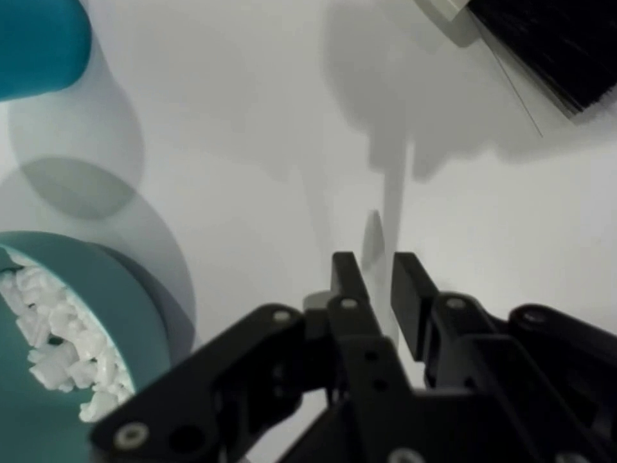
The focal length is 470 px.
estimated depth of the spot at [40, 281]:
286 mm
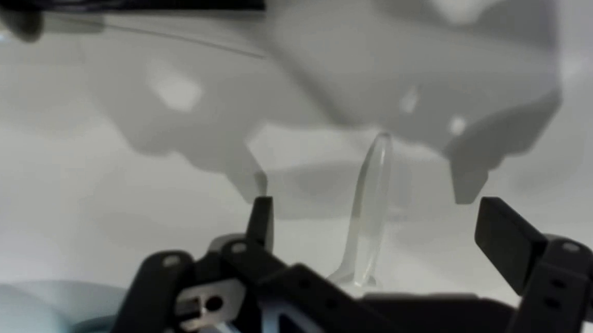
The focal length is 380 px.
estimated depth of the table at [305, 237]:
190 mm
